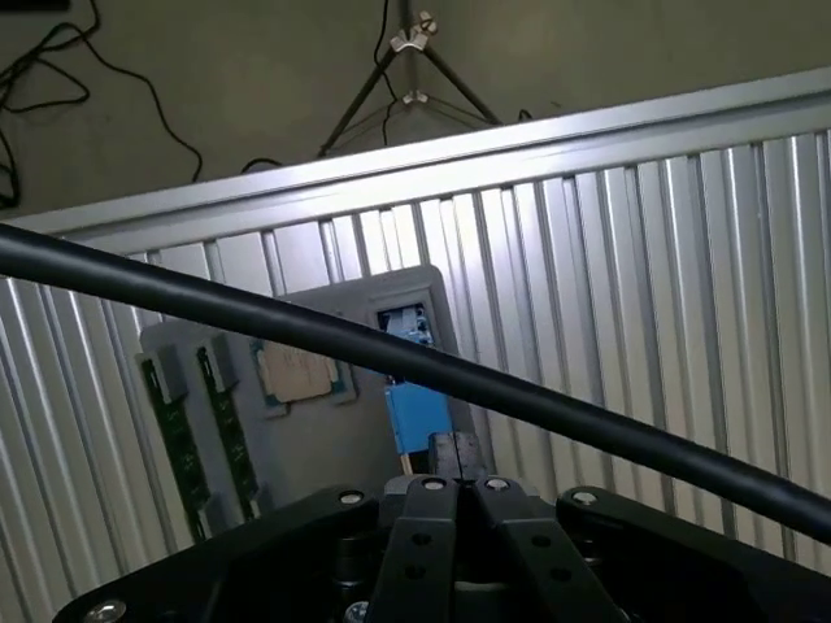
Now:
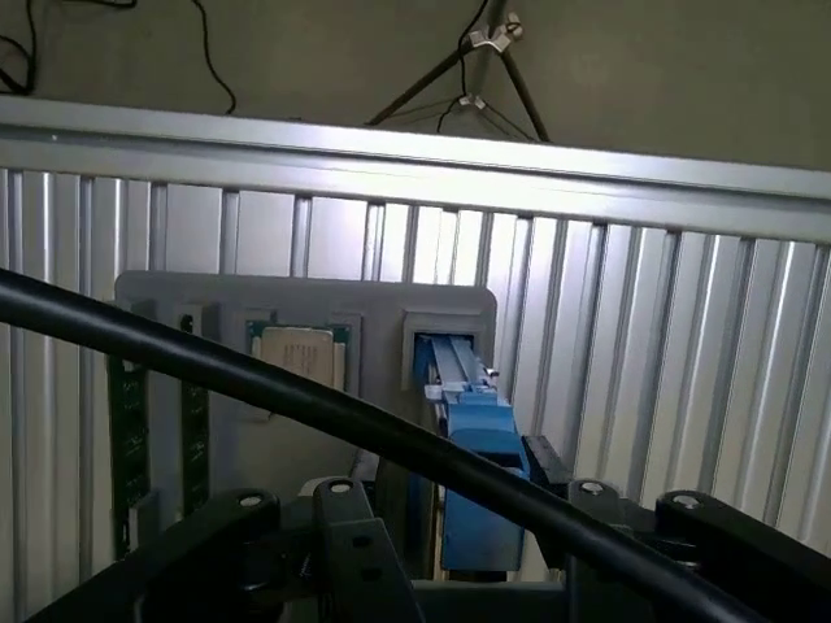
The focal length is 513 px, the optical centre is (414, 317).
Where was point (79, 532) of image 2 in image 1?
[165, 546]
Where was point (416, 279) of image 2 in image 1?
[373, 271]
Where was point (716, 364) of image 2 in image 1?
[635, 274]
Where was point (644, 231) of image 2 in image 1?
[546, 183]
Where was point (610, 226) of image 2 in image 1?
[517, 186]
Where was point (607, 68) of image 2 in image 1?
[532, 30]
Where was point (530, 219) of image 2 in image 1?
[451, 199]
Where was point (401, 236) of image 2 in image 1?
[352, 241]
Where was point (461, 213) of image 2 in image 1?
[394, 209]
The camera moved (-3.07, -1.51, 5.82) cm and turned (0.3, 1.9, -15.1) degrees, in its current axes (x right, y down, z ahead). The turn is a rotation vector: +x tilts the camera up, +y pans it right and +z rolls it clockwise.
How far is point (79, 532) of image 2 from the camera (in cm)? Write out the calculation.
Match in image 1: (165, 546)
Lens distortion: small
Corrected for the turn = (165, 546) rotated by (-0.3, -1.9, 15.1) degrees = (90, 477)
Parallax in y = 477 − 532 = -55 px
Pixels from centre = 477 − 317 = 160 px
Depth = (focal length × move down − pixels from centre × move ahead) ÷ parallax = (513 × (-1.51) − 160 × 5.82) ÷ (-55) = (-774.63 − 931.2) ÷ (-55) = -1705.83 ÷ (-55) = 31.0 cm
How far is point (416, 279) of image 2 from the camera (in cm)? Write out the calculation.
Match in image 1: (373, 271)
Lens distortion: small
Corrected for the turn = (373, 271) rotated by (-0.3, -1.9, 15.1) degrees = (369, 262)
Parallax in x = 369 − 416 = -47 px
Pixels from centre = 369 − 414 = -45 px
Depth = (focal length × move right − pixels from centre × move ahead) ÷ parallax = (513 × (-3.07) − (-45) × 5.82) ÷ (-47) = (-1574.91 − (-261.9)) ÷ (-47) = -1313.01 ÷ (-47) = 27.9 cm
